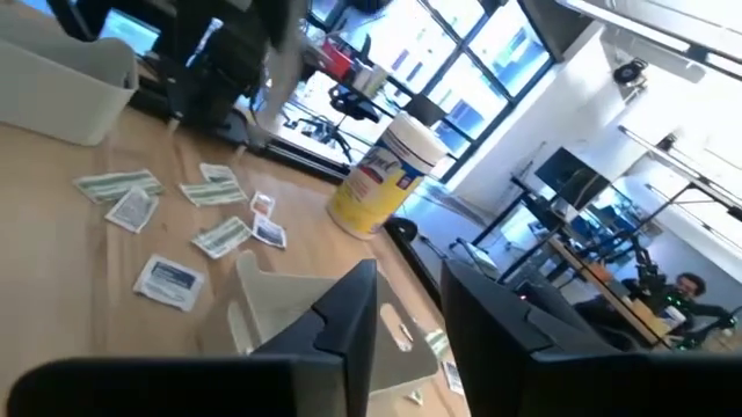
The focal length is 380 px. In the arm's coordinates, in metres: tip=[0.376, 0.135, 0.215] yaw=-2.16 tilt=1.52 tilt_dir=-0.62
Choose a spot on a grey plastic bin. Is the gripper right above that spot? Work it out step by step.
Grey plastic bin: pixel (67, 77)
Going straight down, the gripper lands: below the picture
Gap right in the picture ≈ -0.265 m
Gap up in the picture ≈ 0.270 m
Picture right, in the arm's axes = (cos(yaw), sin(yaw)) = (cos(-2.16), sin(-2.16)) = (-0.556, -0.831)
Picture up, in the arm's axes = (-sin(yaw), cos(yaw)) = (0.831, -0.556)
Move = gap right · picture right + gap up · picture up = -0.265 · (-0.556, -0.831) + 0.270 · (0.831, -0.556) = (0.372, 0.070) m
Target = tip + move = (0.376, 0.135) + (0.372, 0.070) = (0.748, 0.205) m
Distance to move = √(0.372² + 0.070²) = 0.379 m
Lined up (within 0.02 m)? 0.379 ≥ 0.02, so no
